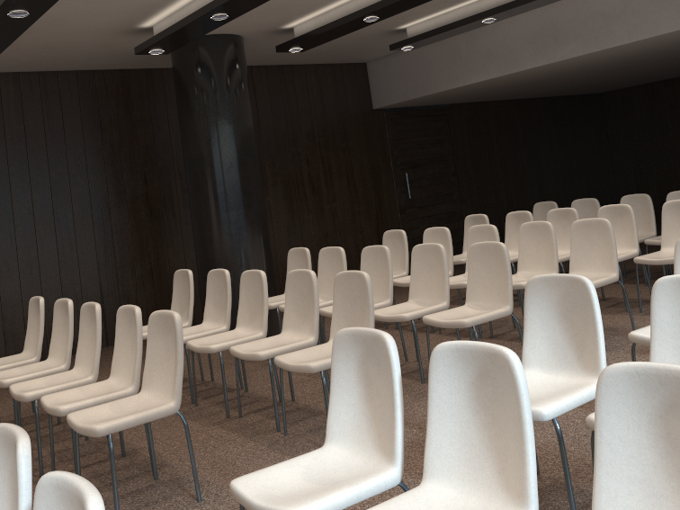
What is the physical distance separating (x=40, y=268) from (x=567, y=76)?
7099 mm

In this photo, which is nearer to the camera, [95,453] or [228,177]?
[95,453]

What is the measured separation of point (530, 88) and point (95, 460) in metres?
8.69

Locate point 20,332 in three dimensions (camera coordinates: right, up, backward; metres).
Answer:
(-3.38, -0.81, -8.48)

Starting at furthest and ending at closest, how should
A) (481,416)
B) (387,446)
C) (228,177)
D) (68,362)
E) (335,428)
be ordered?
(228,177) > (68,362) > (335,428) > (387,446) > (481,416)

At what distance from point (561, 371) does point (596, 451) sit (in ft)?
5.11

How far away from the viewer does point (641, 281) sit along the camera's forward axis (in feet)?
28.0

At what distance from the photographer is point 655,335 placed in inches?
129

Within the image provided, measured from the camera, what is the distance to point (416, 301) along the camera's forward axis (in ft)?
20.2

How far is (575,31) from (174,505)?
21.6 feet

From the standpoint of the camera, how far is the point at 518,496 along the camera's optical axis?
2330 millimetres

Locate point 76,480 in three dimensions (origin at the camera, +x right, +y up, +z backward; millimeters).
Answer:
(-542, -455, -1699)

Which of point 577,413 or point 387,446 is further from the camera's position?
point 577,413

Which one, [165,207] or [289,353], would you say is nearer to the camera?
[289,353]

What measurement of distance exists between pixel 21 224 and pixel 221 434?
4.52 m

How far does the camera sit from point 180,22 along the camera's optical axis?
6405 millimetres

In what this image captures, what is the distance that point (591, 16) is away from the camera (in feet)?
26.9

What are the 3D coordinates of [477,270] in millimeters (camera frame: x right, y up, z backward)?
(963, -97, -5684)

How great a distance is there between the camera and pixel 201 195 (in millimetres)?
8043

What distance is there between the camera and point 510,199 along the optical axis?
42.6 ft

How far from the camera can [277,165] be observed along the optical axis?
10.4m

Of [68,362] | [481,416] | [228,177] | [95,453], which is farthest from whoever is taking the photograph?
[228,177]

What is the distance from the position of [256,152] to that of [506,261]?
3.67 m
